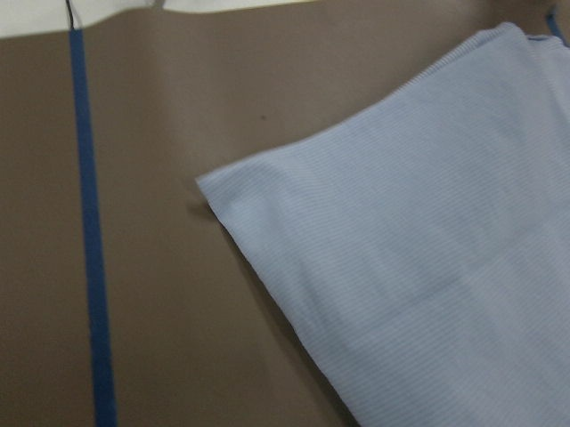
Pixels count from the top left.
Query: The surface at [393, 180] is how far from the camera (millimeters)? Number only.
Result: 275
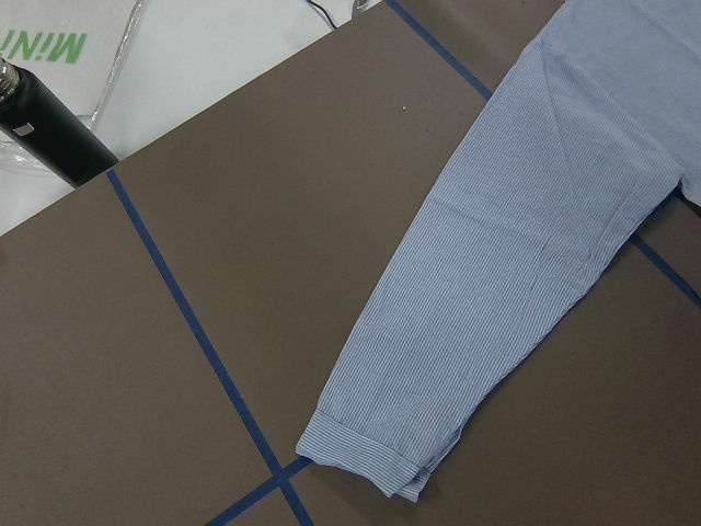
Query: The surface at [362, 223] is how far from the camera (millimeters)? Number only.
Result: 532
